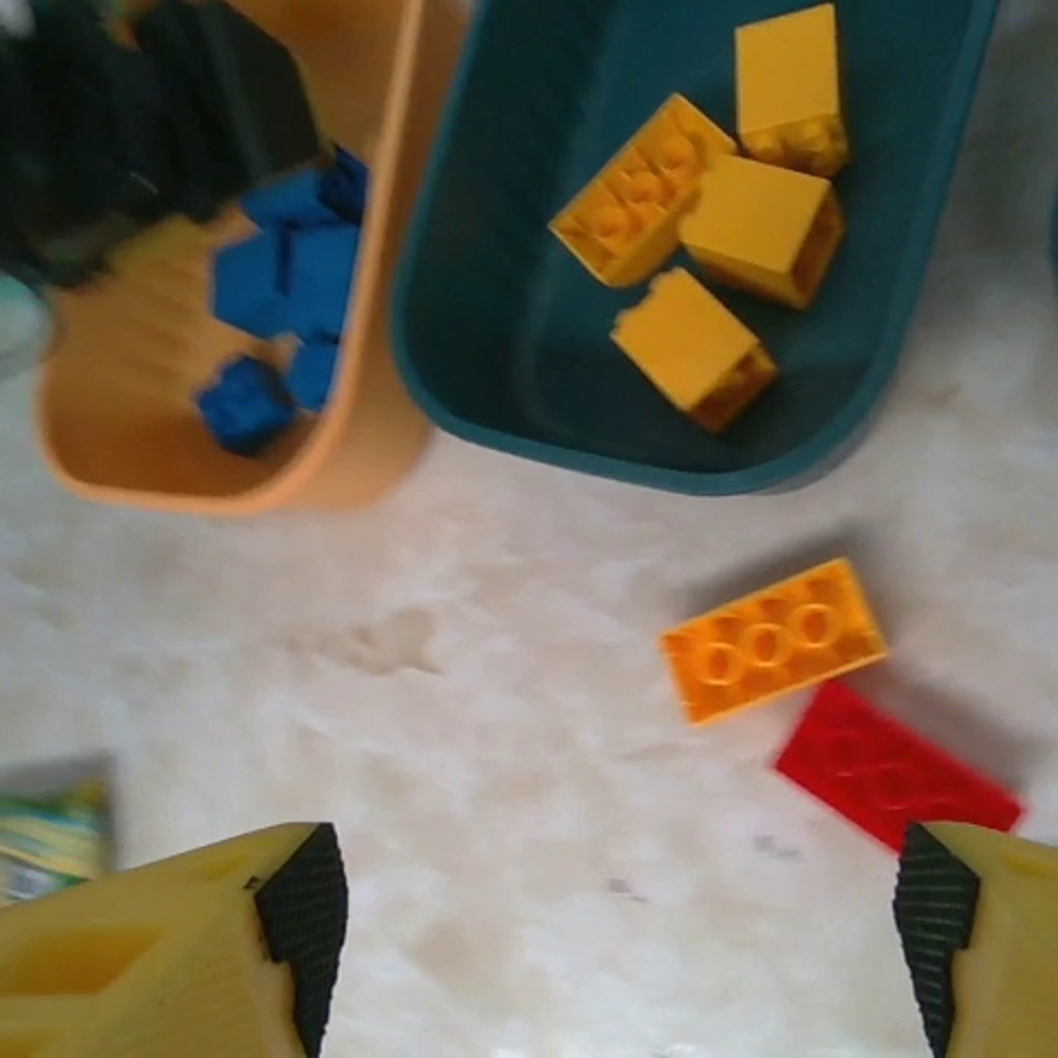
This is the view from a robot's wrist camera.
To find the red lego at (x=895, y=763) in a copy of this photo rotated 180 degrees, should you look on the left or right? Left
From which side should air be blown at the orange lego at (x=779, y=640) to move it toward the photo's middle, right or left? Right
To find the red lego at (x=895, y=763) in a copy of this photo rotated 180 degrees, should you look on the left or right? Left
